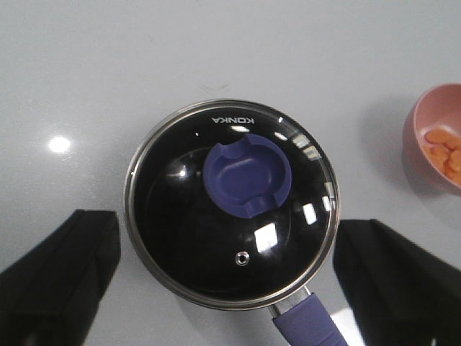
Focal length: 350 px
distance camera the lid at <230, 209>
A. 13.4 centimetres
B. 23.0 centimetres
B

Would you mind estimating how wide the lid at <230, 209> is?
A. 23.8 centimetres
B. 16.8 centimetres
B

